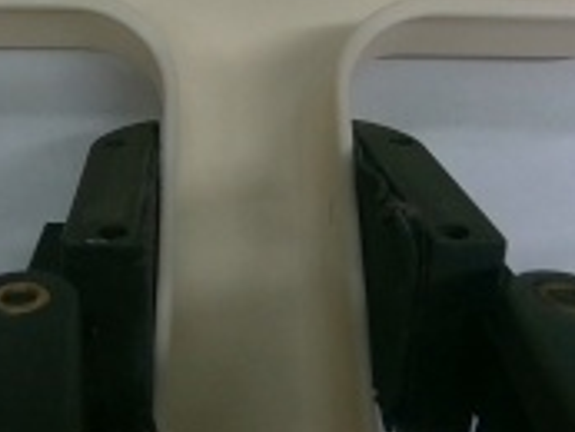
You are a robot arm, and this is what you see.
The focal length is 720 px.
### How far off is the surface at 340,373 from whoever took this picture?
9.0 centimeters

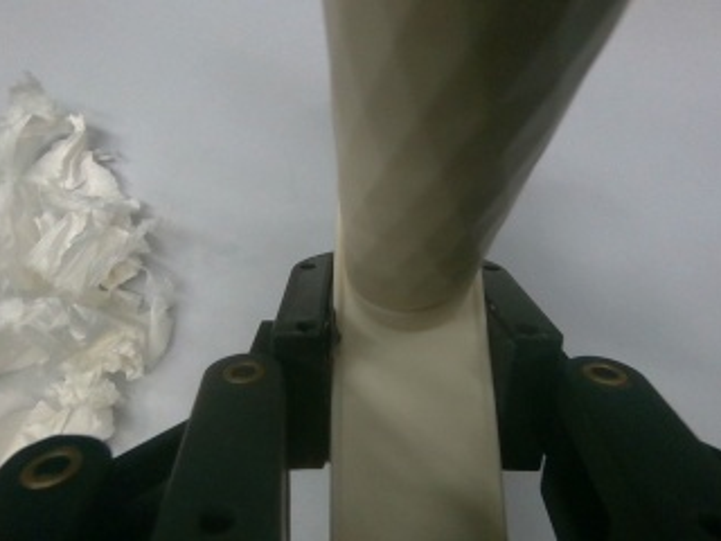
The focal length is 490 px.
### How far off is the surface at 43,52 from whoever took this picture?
24.4 centimeters

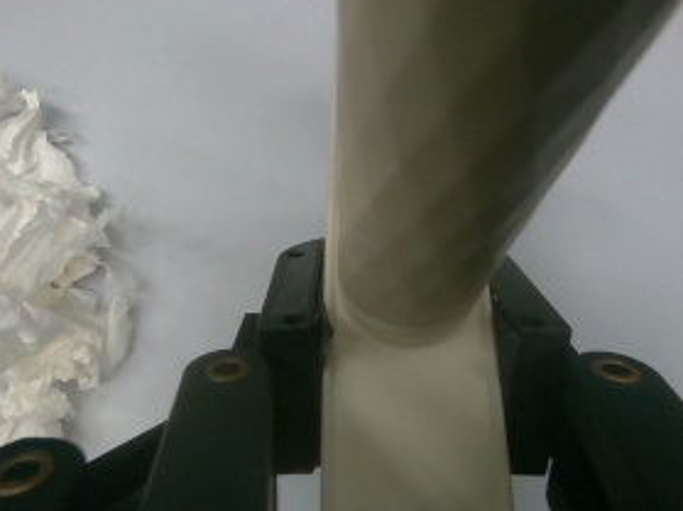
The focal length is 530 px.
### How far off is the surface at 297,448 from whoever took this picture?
8.1 centimeters

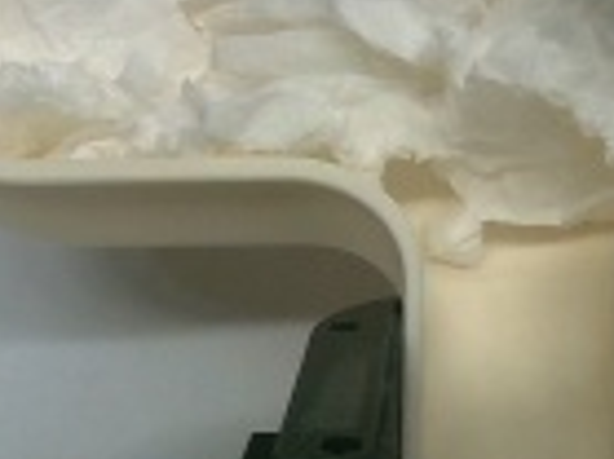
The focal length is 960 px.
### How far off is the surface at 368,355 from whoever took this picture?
9.0 centimeters

